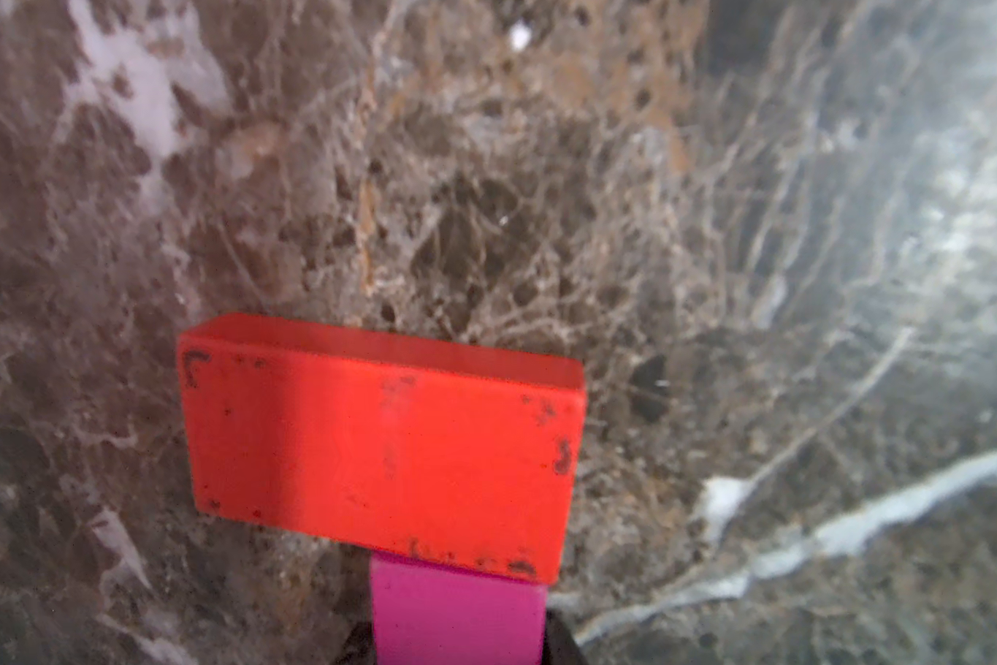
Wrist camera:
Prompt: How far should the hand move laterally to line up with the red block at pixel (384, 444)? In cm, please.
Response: The left/right displacement of the red block at pixel (384, 444) relative to the tool tip is 1.1 centimeters to the left.

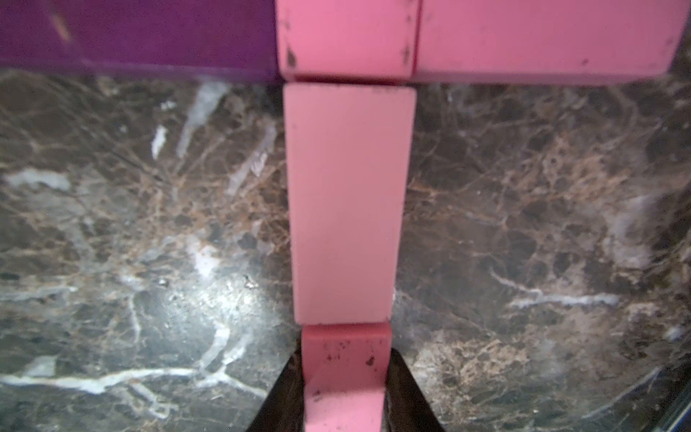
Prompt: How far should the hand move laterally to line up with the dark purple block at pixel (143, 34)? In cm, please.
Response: The left/right displacement of the dark purple block at pixel (143, 34) relative to the tool tip is 4.0 centimeters to the left.

